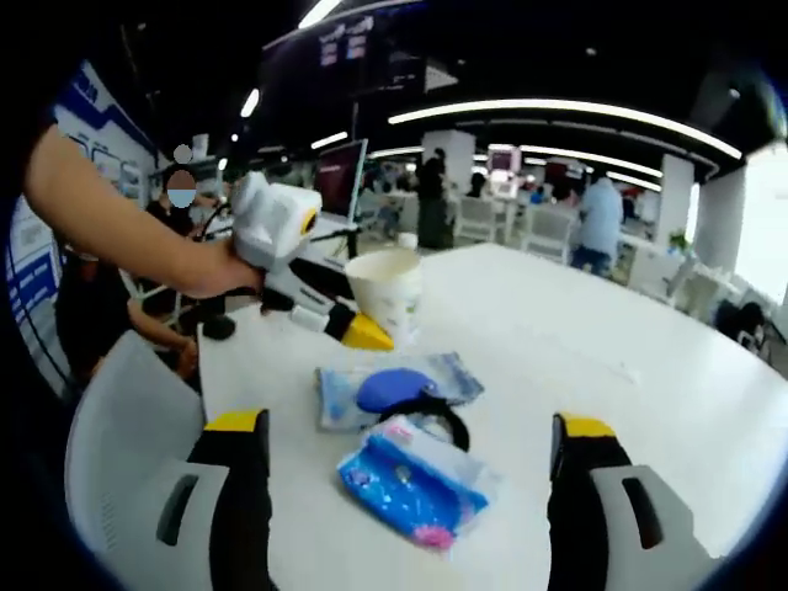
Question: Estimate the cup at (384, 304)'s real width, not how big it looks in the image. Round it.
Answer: About 2 in

